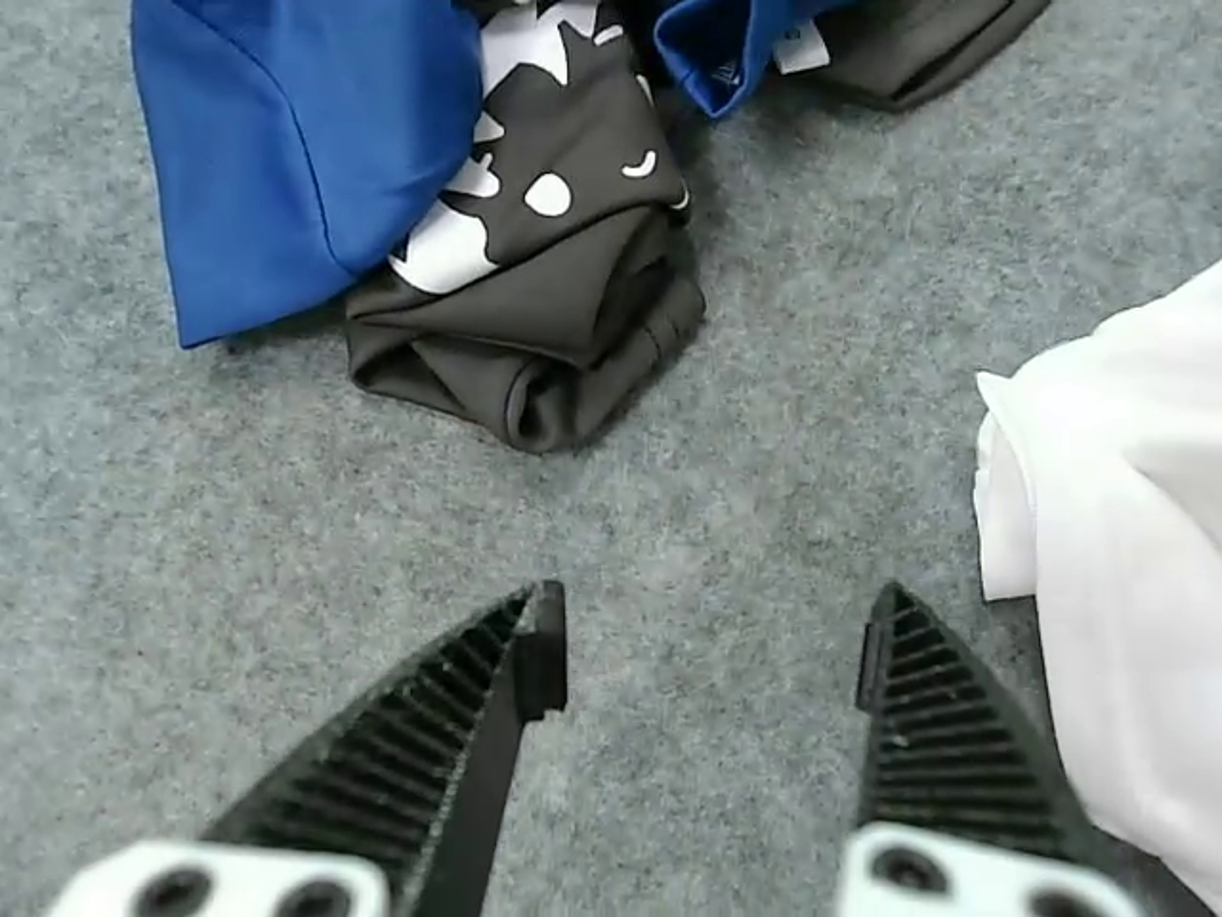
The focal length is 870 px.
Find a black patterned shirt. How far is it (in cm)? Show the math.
Pixel: (562, 316)
Edge pixels: (468, 419), (642, 75)
Size in pixels = √((642 − 468)² + (419 − 75)²) = 386 px
Physical size ≈ 9.5 cm
Distance from the camera = focal length × physical size ÷ size in pixels = 870 × 9.5 ÷ 386 = 21.4 cm
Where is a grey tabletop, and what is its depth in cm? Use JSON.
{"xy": [766, 440], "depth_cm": 22.4}
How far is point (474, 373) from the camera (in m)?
0.218
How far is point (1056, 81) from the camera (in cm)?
23.1
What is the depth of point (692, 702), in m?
0.216
